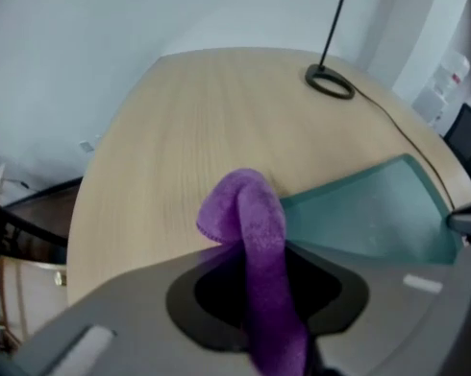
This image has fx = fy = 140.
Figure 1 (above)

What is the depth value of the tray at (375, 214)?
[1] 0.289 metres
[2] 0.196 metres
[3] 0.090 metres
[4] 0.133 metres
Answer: [4] 0.133 metres
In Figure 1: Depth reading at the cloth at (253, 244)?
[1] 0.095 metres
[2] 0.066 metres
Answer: [1] 0.095 metres
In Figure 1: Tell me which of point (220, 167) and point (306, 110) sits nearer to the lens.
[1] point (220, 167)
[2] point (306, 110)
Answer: [1] point (220, 167)
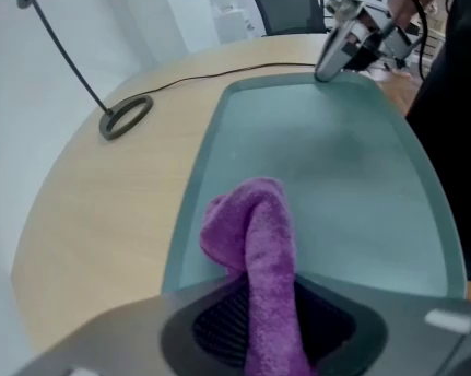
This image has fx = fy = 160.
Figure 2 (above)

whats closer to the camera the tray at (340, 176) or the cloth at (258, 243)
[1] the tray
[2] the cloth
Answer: [2] the cloth
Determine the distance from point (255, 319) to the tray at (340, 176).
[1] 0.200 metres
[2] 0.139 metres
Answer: [2] 0.139 metres
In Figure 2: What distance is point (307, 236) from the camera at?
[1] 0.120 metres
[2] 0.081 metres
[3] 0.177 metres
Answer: [1] 0.120 metres
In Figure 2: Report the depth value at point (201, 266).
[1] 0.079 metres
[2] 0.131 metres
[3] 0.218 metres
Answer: [2] 0.131 metres
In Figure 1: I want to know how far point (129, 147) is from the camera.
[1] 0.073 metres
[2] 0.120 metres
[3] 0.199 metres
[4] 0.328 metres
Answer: [3] 0.199 metres
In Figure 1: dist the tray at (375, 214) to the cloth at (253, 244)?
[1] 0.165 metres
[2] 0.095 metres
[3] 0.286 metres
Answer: [1] 0.165 metres
